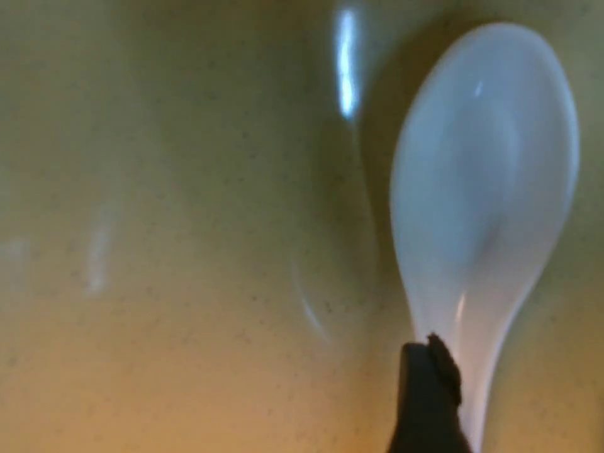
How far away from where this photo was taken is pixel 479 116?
0.144m

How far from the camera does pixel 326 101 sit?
5.77 inches

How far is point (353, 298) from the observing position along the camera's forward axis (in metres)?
0.159

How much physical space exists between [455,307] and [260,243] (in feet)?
0.188

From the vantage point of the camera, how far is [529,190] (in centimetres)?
14.6

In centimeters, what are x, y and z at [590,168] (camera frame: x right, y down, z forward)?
(7.5, -1.5, 14.6)

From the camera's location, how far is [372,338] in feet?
0.530

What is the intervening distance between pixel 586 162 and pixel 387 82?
5.5cm

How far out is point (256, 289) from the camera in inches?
6.35

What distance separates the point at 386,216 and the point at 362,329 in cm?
3.4

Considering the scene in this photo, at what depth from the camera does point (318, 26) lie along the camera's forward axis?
0.467 feet

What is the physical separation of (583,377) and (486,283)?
1.65 inches

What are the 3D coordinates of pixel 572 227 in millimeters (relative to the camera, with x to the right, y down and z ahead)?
(72, 0, 151)

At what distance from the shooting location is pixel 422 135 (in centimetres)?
14.6

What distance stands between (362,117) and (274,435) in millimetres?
98

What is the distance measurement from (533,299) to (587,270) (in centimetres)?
1.6

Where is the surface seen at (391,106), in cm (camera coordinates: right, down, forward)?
(2.3, -3.1, 14.5)

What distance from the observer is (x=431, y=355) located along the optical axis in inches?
4.06
